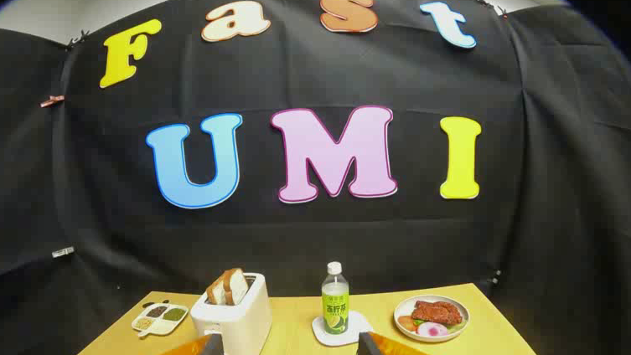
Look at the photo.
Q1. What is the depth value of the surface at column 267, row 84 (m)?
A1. 0.810

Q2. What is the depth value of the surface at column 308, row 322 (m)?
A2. 0.625

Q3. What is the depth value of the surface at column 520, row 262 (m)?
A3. 0.770

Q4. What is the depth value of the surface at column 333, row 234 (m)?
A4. 0.823

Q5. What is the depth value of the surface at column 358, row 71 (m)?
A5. 0.808

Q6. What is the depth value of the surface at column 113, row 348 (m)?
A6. 0.439

